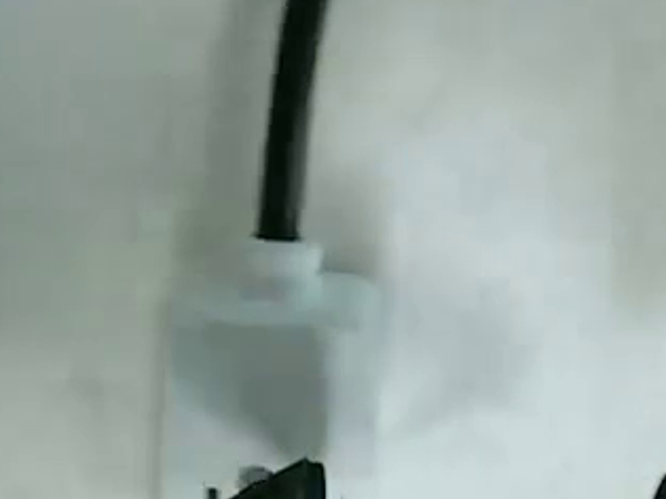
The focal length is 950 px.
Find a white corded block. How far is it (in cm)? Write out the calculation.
Pixel: (273, 337)
Edge pixels: (165, 385), (376, 398)
Size in the image = √((376 − 165)² + (398 − 385)²) = 211 px
Physical size ≈ 3.2 cm
Distance = focal length × physical size ÷ size in the image = 950 × 3.2 ÷ 211 = 14.4 cm
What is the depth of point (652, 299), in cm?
13.5
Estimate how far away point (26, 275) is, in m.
0.138
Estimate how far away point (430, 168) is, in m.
0.128
